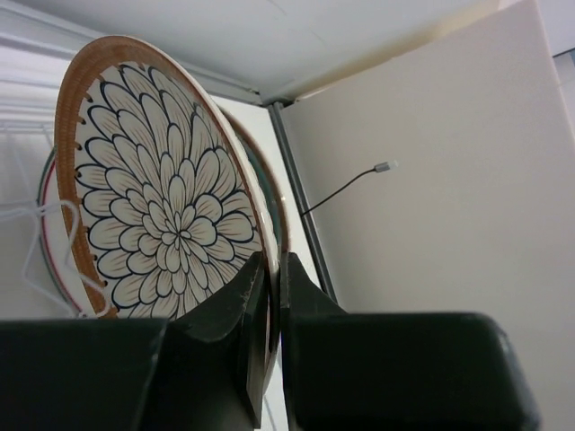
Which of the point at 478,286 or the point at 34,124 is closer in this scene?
the point at 34,124

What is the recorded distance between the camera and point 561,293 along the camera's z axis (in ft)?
2.50

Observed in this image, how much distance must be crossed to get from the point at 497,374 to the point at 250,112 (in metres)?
0.69

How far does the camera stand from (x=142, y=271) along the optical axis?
213 millimetres

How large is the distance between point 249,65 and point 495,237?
0.66 metres

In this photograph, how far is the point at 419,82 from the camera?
82.0cm

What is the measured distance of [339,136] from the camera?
920mm

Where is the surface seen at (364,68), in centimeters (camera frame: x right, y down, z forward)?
(18.6, -37.3, 88.8)

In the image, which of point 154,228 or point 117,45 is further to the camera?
point 154,228

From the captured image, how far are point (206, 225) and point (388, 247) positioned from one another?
78.6cm

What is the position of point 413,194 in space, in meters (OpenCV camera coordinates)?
(0.302, -0.053, 0.863)

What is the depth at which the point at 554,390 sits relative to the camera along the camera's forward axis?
799 mm

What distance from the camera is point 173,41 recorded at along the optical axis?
515 millimetres

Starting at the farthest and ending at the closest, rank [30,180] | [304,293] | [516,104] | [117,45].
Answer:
[516,104], [30,180], [117,45], [304,293]

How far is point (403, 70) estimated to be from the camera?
830 millimetres

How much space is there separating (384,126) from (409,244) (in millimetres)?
303

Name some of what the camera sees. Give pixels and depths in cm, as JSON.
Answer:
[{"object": "petal plate", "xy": [161, 206], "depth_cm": 19.6}]

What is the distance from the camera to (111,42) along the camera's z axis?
16.5cm
